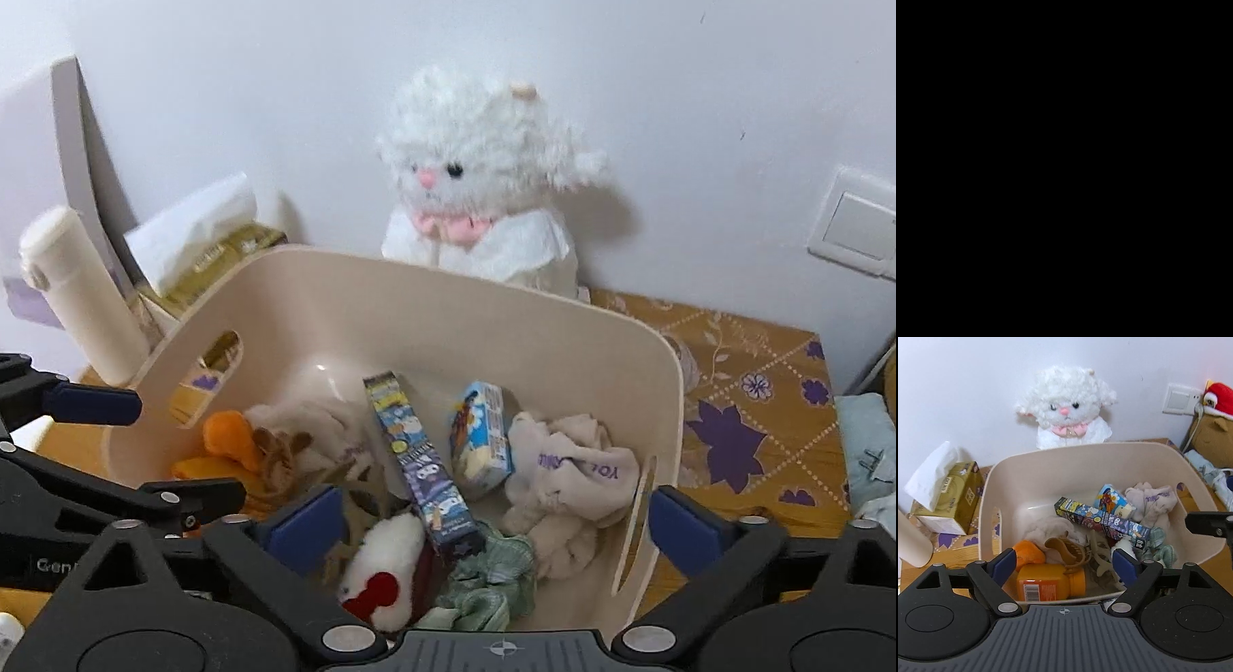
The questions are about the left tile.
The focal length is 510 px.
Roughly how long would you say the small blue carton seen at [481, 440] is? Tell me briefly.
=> About 72 millimeters, I think.
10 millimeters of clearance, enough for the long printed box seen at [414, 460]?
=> No
